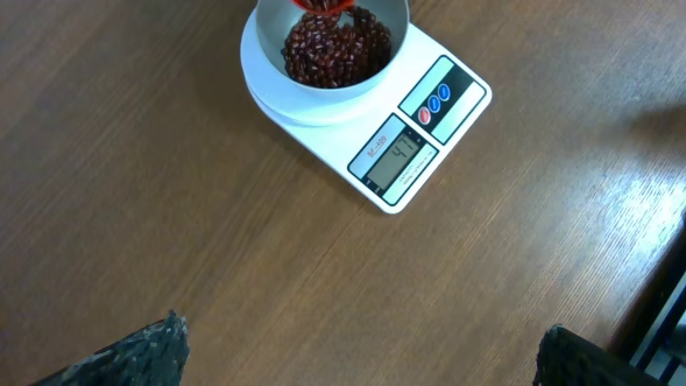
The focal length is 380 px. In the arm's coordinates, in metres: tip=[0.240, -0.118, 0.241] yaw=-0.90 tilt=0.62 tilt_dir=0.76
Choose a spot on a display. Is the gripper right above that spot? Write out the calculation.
Display: pixel (403, 151)
Spot straight below the gripper: (384, 292)
Gap right in the image ≈ 0.017 m
Gap up in the image ≈ 0.127 m
Image right, in the arm's axes = (cos(yaw), sin(yaw)) = (cos(-0.90), sin(-0.90)) = (0.622, -0.783)
Image up, in the arm's axes = (-sin(yaw), cos(yaw)) = (0.783, 0.622)
Move = gap right × image right + gap up × image up = 0.017 × (0.622, -0.783) + 0.127 × (0.783, 0.622) = (0.110, 0.066) m
Target = tip + move = (0.240, -0.118) + (0.110, 0.066) = (0.350, -0.052) m
Distance to move = √(0.110² + 0.066²) = 0.128 m
Lined up (within 0.02 m)? 0.128 ≥ 0.02, so no
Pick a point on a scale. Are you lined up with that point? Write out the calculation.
Scale: pixel (384, 134)
Spot straight below the gripper: (384, 292)
Gap right in the image ≈ 0.000 m
Gap up in the image ≈ 0.140 m
Image right, in the arm's axes = (cos(yaw), sin(yaw)) = (cos(-0.90), sin(-0.90)) = (0.622, -0.783)
Image up, in the arm's axes = (-sin(yaw), cos(yaw)) = (0.783, 0.622)
Move = gap right × image right + gap up × image up = 0.000 × (0.622, -0.783) + 0.140 × (0.783, 0.622) = (0.110, 0.087) m
Target = tip + move = (0.240, -0.118) + (0.110, 0.087) = (0.350, -0.031) m
Distance to move = √(0.110² + 0.087²) = 0.140 m
Lined up (within 0.02 m)? 0.140 ≥ 0.02, so no
